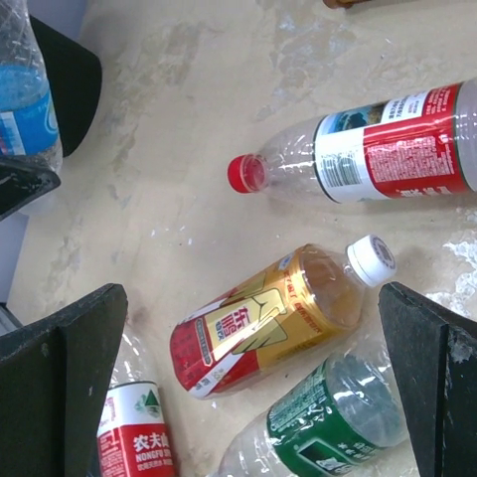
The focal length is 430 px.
What's the along-axis gap between the gripper tips and the red-and-white label @ x=387, y=156, in millimeters?
That'd be 114 mm.
How much do the fingers need to go left or right to get in line with the red-and-white label @ x=387, y=156, in millimeters?
Something like 77 mm right.
Which side would I find the green label @ x=320, y=447 on relative to my fingers, left or right?
From what I can see, right.
Along the gripper's forward direction, how far do the fingertips have left to the red cap, in millimeters?
182 mm or so.
Lateral offset, tool tip to the red cap, in millimeters?
About 6 mm left.
